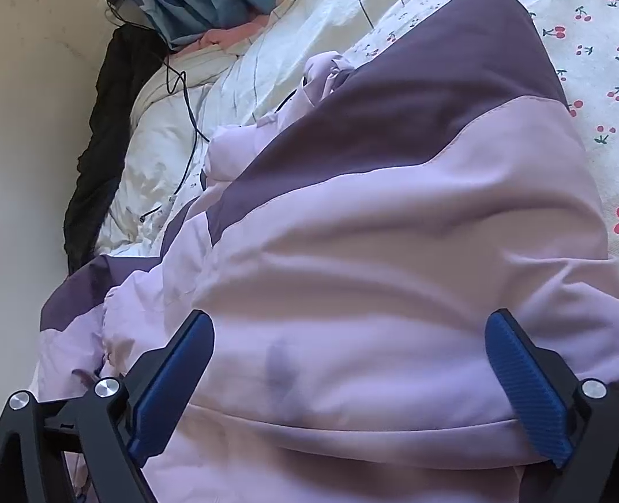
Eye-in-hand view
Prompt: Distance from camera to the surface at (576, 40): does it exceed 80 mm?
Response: yep

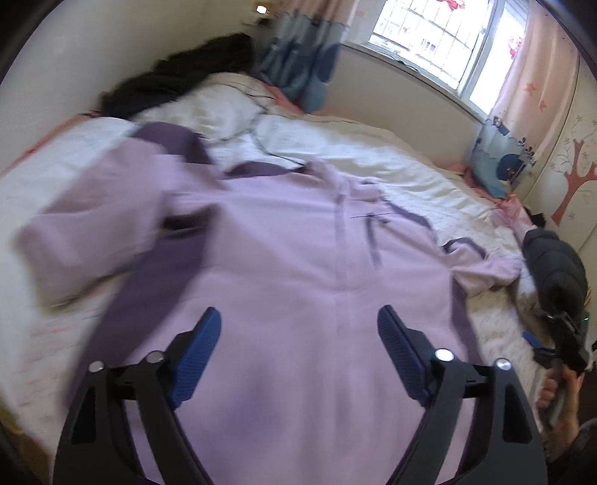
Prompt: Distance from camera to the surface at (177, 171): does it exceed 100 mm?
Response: yep

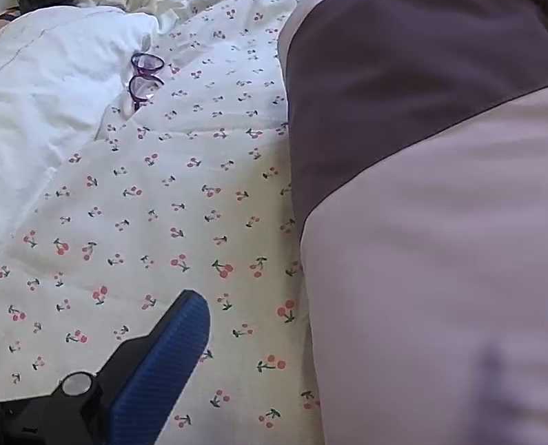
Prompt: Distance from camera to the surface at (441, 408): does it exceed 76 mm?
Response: yep

